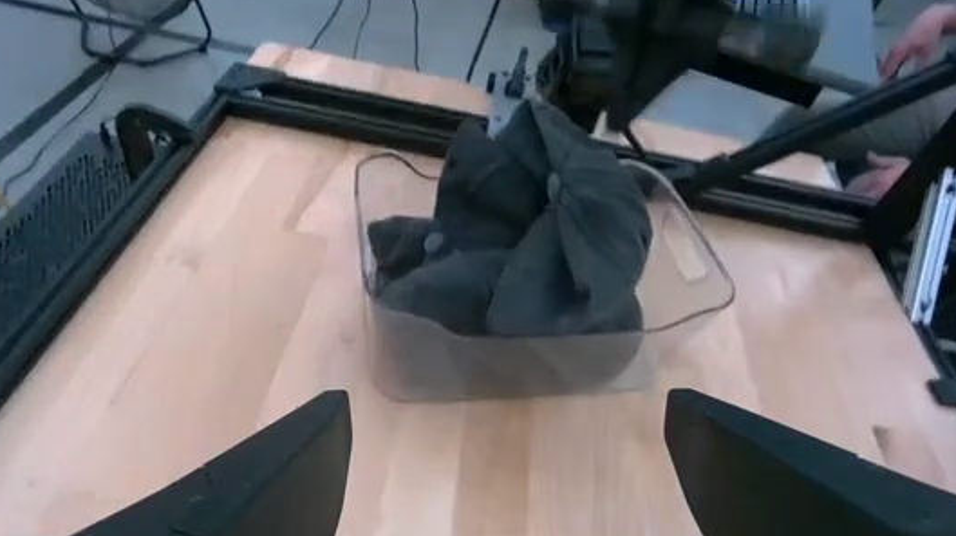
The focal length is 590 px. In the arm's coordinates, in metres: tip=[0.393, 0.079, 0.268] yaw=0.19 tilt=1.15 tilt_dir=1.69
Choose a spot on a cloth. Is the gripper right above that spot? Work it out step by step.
Cloth: at (524, 269)
Going straight down, the gripper lands: below the picture
Gap right in the picture ≈ 0.060 m
Gap up in the picture ≈ 0.216 m
Picture right, in the arm's axes = (cos(yaw), sin(yaw)) = (cos(0.19), sin(0.19)) = (0.982, 0.189)
Picture up, in the arm's axes = (-sin(yaw), cos(yaw)) = (-0.189, 0.982)
Move = gap right × picture right + gap up × picture up = 0.060 × (0.982, 0.189) + 0.216 × (-0.189, 0.982) = (0.018, 0.223) m
Target = tip + move = (0.393, 0.079) + (0.018, 0.223) = (0.411, 0.302) m
Distance to move = √(0.018² + 0.223²) = 0.224 m
Lined up (within 0.02 m)? 0.224 ≥ 0.02, so no
